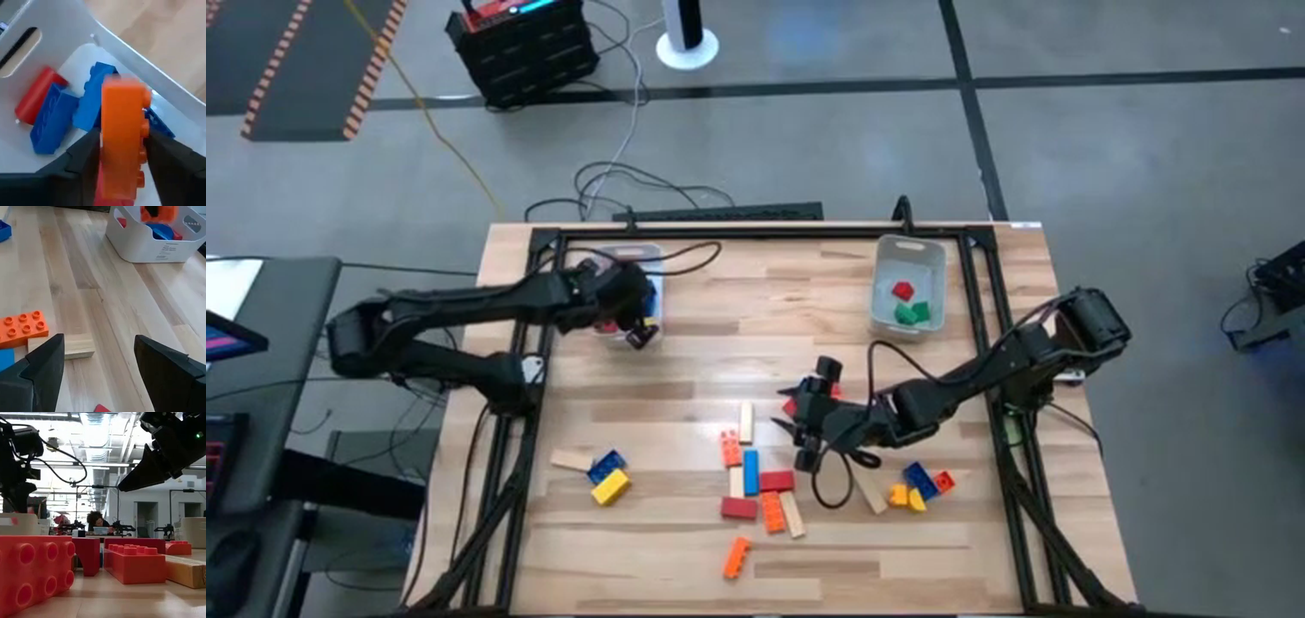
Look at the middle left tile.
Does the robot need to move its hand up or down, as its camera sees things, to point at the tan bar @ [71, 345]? Down.
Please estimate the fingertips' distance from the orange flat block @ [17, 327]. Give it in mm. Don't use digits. One hundred thirty millimetres.
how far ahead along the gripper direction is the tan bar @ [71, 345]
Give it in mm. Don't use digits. Ninety-one millimetres.
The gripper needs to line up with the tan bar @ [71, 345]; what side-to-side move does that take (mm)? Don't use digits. Left twenty-four millimetres.
